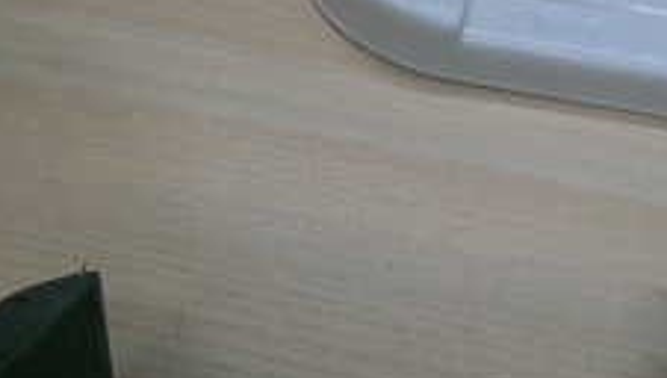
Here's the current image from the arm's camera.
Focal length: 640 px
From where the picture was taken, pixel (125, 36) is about 13.8 centimeters away.
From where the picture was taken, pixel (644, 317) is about 10.1 centimeters away.
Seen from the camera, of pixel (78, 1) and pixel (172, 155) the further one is pixel (78, 1).
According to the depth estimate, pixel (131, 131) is 12.5 centimeters from the camera.
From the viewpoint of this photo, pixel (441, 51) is 12.5 centimeters away.
